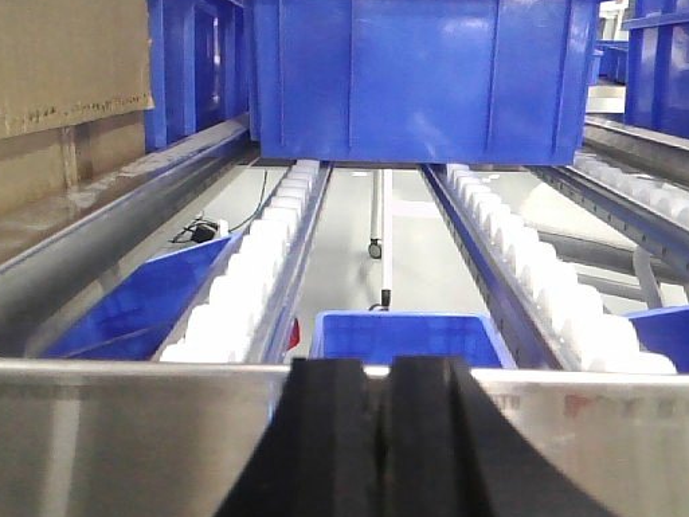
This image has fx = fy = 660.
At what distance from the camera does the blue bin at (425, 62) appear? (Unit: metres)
The blue bin at (425, 62) sits about 0.636 metres away.
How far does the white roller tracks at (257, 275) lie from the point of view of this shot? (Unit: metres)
Maybe 0.339 metres.
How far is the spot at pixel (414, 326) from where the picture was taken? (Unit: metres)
It's 0.995 metres away.
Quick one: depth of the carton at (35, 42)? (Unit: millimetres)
The camera is 361 millimetres from the carton at (35, 42).
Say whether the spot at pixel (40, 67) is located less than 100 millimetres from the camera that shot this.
No.
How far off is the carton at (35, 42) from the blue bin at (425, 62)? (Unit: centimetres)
Estimated: 37.5 centimetres.
